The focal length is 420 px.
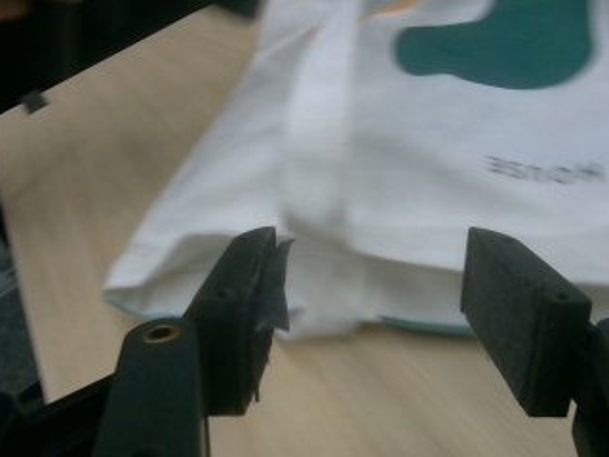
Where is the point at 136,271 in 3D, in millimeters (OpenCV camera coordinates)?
(-93, 24, 236)

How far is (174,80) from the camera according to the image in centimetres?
38.4

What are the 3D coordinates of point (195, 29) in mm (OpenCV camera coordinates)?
(-114, -208, 439)

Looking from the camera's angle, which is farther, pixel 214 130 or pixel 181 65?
pixel 181 65

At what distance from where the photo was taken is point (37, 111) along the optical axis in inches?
16.70

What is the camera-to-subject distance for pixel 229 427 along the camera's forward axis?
0.582 feet

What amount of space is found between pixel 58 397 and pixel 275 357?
4.47 inches

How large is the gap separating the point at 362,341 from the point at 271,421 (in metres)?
0.051

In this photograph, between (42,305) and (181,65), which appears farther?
(181,65)

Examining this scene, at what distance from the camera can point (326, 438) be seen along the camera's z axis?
0.534 ft

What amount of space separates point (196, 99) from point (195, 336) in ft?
1.046

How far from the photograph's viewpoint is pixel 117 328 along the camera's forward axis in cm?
22.9

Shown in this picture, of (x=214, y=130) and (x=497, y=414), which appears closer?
(x=497, y=414)

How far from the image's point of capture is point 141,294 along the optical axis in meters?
0.233

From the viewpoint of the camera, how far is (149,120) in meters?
0.352

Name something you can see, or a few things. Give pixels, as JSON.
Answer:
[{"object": "bag", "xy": [463, 191]}]

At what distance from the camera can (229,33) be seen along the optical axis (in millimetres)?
412
